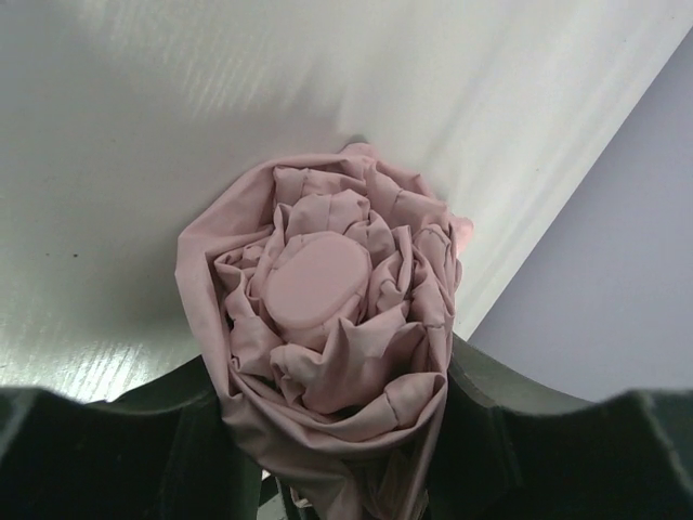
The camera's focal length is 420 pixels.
depth of the surface at x=498, y=203
I need it in centimeters.
31.8
Given the surface at x=473, y=177 and the surface at x=93, y=330, return the one closer to the camera.
surface at x=93, y=330
Could you figure out which of the surface at x=213, y=300 and the surface at x=524, y=296 is farther away?
surface at x=524, y=296
I'm wondering how far the surface at x=213, y=300 is from the surface at x=305, y=151. I need it in centimeters.
5.4
